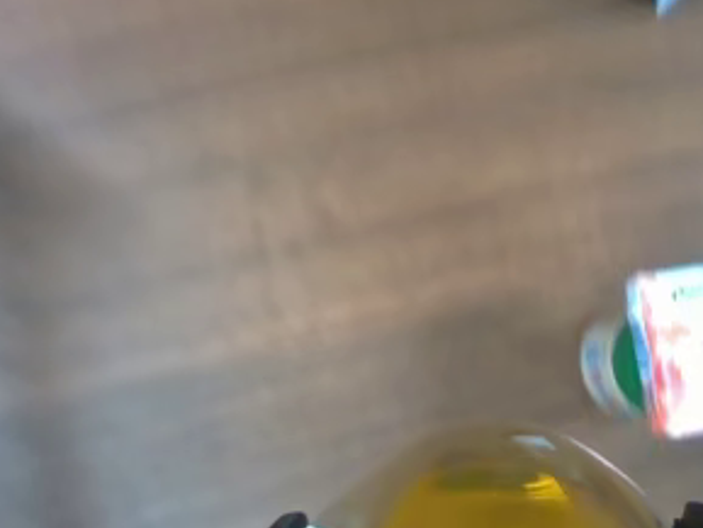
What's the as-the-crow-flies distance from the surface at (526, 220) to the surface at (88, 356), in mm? 251 millimetres
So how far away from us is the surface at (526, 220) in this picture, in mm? 457 millimetres
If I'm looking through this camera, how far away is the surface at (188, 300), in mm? 455 millimetres
